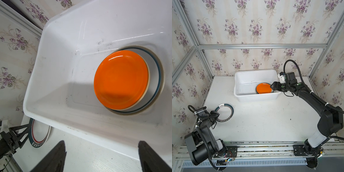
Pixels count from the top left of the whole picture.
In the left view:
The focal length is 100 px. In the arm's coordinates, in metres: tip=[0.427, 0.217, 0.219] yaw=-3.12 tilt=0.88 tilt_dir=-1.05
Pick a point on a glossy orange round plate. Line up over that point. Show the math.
Glossy orange round plate: pixel (121, 79)
Going straight down, the gripper lands at: (139, 129)
Error right in the image ≈ -0.027 m
Error up in the image ≈ 0.123 m
Image right, in the arm's axes = (cos(yaw), sin(yaw)) = (cos(-3.12), sin(-3.12)) = (-1.000, -0.022)
Image up, in the arm's axes = (-sin(yaw), cos(yaw)) = (0.022, -1.000)
Move = error right × image right + error up × image up = -0.027 × (-1.000, -0.022) + 0.123 × (0.022, -1.000) = (0.030, -0.122) m
Goal = tip + move = (0.427, 0.217) + (0.030, -0.122) = (0.457, 0.095) m
Length of the move = √(0.030² + (-0.122)²) = 0.126 m
Lined up before moving (within 0.02 m)? 0.126 ≥ 0.02, so no
